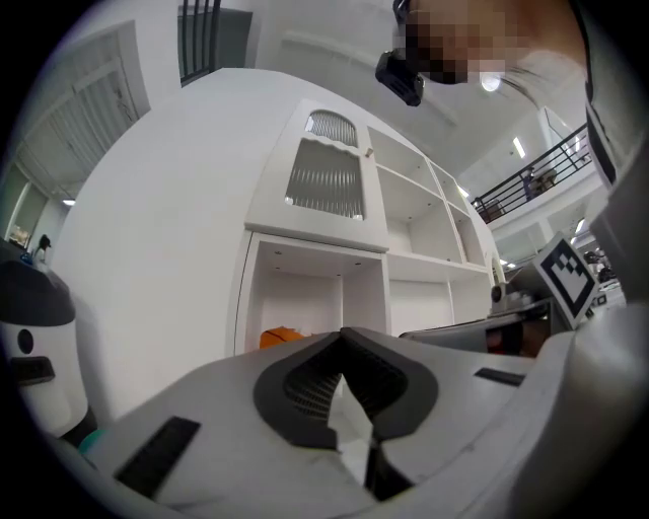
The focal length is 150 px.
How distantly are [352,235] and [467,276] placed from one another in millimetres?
684

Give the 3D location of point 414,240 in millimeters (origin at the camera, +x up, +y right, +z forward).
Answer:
(77, 403, 700)

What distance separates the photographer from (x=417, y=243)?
68.3 centimetres

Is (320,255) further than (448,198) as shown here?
No

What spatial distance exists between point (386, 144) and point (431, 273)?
61.9 centimetres

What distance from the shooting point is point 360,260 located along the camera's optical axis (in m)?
0.331

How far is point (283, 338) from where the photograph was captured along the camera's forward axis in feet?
0.866

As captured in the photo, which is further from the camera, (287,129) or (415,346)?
(287,129)

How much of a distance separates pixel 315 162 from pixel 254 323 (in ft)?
1.277

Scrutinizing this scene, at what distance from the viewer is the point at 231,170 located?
1.569ft

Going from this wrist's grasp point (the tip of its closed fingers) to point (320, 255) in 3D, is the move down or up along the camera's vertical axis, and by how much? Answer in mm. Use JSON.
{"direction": "up", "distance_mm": 54}

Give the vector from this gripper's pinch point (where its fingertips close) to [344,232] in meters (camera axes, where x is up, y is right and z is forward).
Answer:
(0.099, 0.014, 0.183)

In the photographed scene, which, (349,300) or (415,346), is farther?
(349,300)

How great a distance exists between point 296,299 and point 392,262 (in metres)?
0.306

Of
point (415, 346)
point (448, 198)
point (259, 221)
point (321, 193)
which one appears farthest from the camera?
point (448, 198)

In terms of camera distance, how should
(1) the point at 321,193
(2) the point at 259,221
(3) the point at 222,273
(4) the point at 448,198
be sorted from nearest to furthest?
(2) the point at 259,221, (1) the point at 321,193, (3) the point at 222,273, (4) the point at 448,198

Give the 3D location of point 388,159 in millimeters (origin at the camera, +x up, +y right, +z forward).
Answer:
(502, 290, 687)

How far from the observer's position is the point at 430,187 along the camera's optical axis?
2.060 feet

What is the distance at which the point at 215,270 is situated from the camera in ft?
1.231

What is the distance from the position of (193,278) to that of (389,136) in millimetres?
944

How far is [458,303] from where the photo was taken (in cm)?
68.0

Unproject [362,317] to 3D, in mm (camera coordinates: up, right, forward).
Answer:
(-156, 75, 365)

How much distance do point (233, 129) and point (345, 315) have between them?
97.3 cm

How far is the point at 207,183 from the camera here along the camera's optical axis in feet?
1.426

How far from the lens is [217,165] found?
46.5 centimetres

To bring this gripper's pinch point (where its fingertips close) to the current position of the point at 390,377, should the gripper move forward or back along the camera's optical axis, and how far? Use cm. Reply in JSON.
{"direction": "back", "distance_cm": 5.5}

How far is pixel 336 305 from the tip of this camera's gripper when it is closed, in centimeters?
39.5
